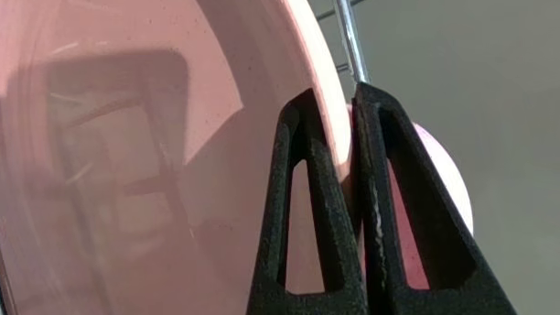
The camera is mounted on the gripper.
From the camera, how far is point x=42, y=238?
0.217 m
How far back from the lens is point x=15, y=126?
0.212 m
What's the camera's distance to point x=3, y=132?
0.213 m
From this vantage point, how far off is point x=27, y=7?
0.198 m
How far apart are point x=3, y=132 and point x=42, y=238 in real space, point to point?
0.040 m
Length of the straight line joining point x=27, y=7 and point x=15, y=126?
0.042 m
